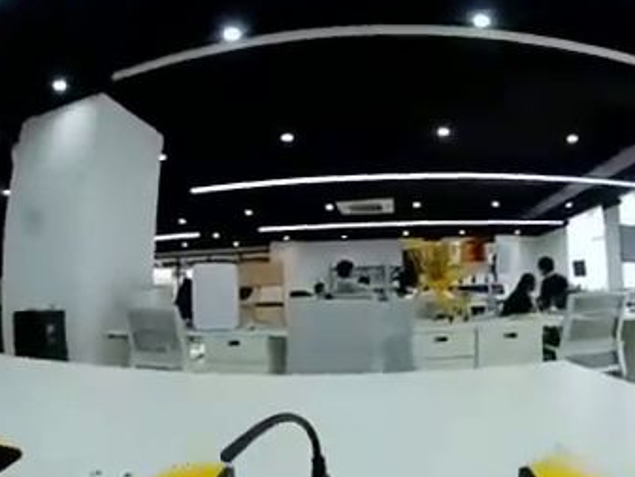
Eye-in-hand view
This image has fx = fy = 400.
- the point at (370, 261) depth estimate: 5.58 metres
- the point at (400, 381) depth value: 0.77 metres
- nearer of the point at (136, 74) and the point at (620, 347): the point at (620, 347)
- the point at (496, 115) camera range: 3.77 metres
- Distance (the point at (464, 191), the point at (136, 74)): 3.99 metres
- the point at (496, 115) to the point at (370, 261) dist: 2.69 metres
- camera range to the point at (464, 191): 4.82 metres
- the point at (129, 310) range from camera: 2.38 metres
